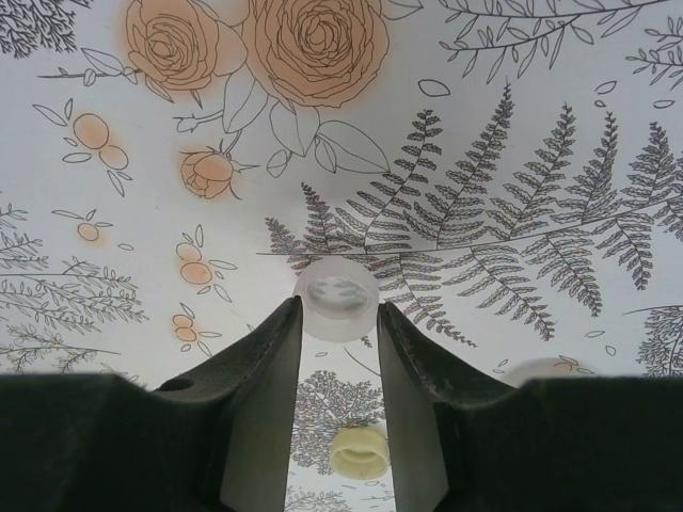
As far as I can tell, the translucent white cap @ (336, 300) is 6.4 inches from the camera.
The pale yellow cap @ (356, 450) is at a depth of 8.6 inches.
Point (131, 214) has a depth from the camera of 6.0 inches.
Taking point (252, 35) as the reference, point (17, 280) is farther away by 2.5 inches.
